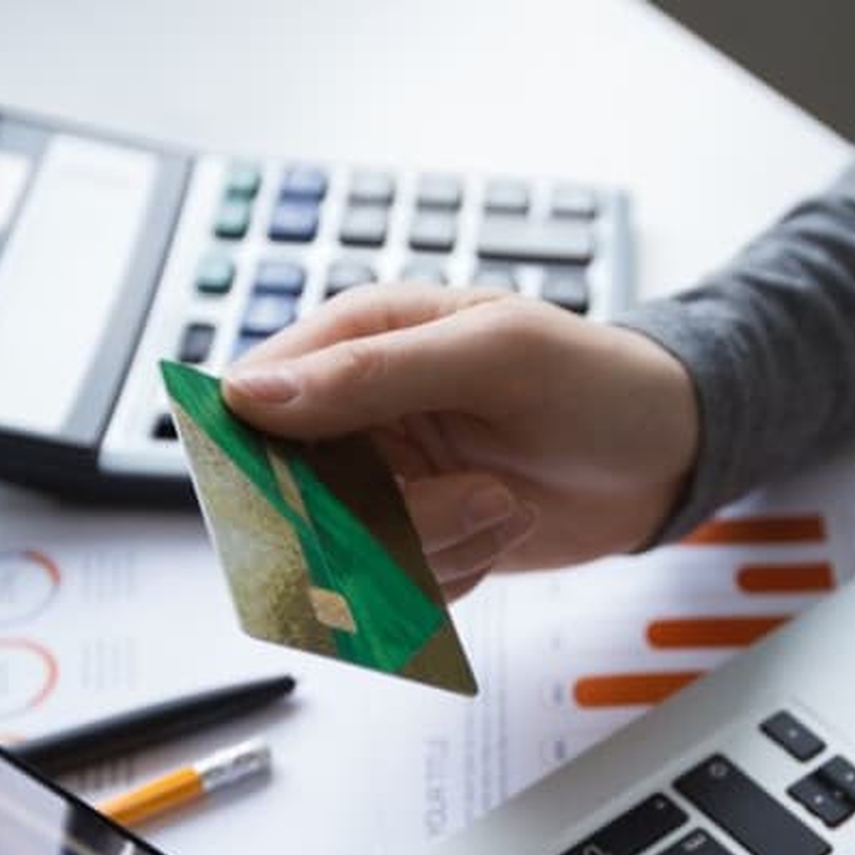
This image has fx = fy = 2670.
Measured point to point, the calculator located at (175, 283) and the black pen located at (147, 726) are 0.13 m apart.
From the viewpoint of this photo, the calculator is 0.66 m away.
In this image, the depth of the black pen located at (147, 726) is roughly 0.59 m.
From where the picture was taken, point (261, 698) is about 0.60 m away.
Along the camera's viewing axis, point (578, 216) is 0.69 m out.
